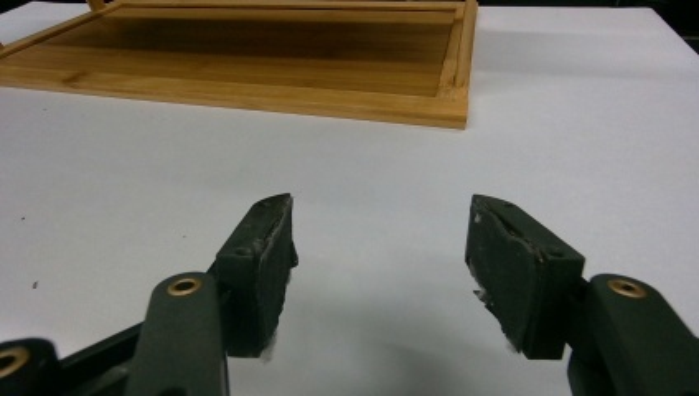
[request] what depth is point <388, 289> at
Give it in cm. Leave out the unit.
[reply] 14.3
[request] what depth is point <444, 124> at
Give it in cm. Leave out the unit.
[reply] 22.0
[request] what depth is point <86, 271> at
Give it in cm. Leave out the unit.
[reply] 15.9
